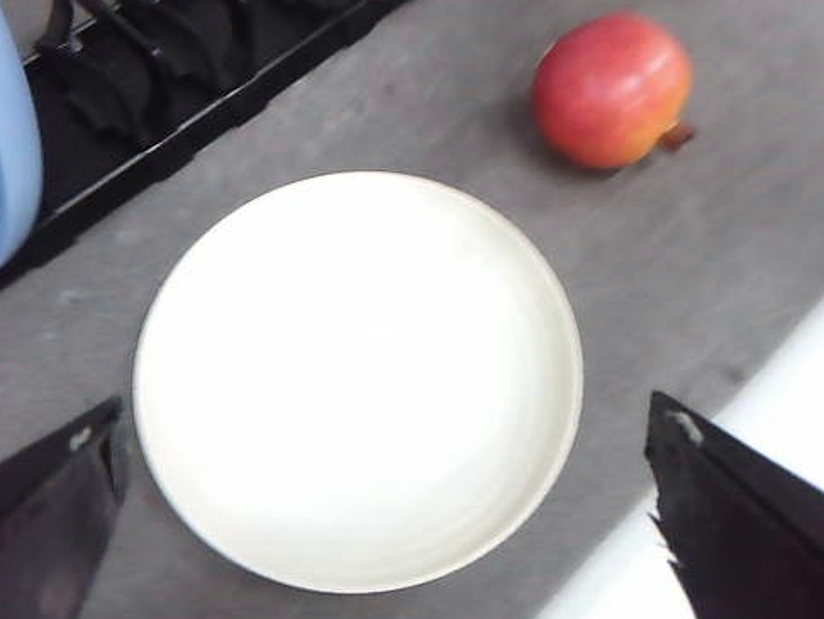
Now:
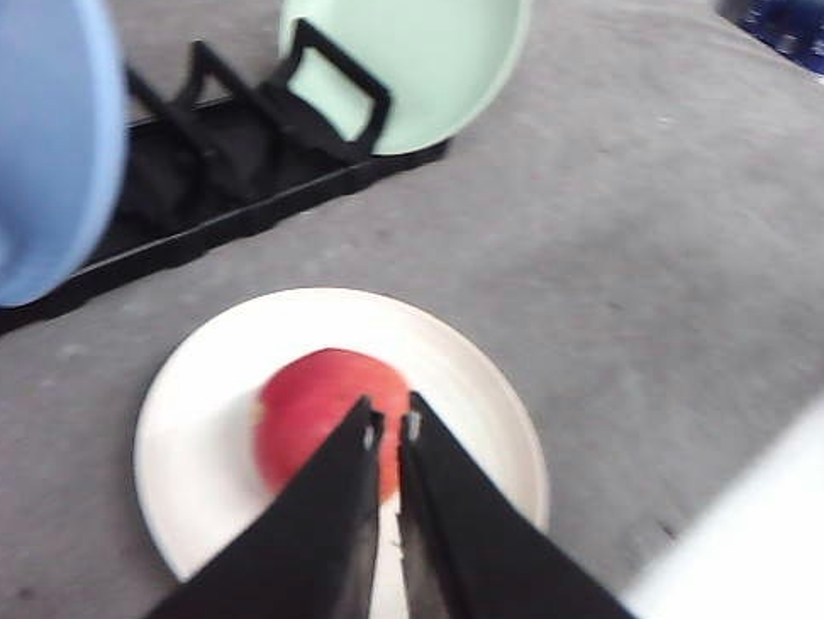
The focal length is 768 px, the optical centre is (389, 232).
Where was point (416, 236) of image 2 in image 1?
[425, 83]
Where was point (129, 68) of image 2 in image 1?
out of view
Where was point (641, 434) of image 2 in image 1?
[705, 271]
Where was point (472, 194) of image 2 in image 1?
[488, 13]
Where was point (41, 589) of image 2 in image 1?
hidden
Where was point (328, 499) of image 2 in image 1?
on the gripper
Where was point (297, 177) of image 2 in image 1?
[279, 43]
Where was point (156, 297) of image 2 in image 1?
[148, 218]
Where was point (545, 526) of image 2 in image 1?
[594, 396]
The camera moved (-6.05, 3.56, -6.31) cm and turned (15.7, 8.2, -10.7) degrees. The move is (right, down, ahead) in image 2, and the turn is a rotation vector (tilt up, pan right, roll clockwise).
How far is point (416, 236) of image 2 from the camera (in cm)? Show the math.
Match in image 1: (425, 83)
Lens distortion: small
Without the rotation = (425, 83) rotated by (-15.7, -8.2, 10.7) degrees = (322, 293)
Parallax in x = 322 - 416 = -94 px
Pixels from centre = 322 - 389 = -67 px
Depth = (focal length * move right - pixels from centre * move ahead) / parallax = (768 * (-6.05) - (-67) * (-6.31)) / (-94) = (-4646.4 - 422.77) / (-94) = -5069.17 / (-94) = 53.9 cm
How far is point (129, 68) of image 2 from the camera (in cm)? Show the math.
Match in image 1: out of view, so can't triangulate
Depth ~ 47.8 cm
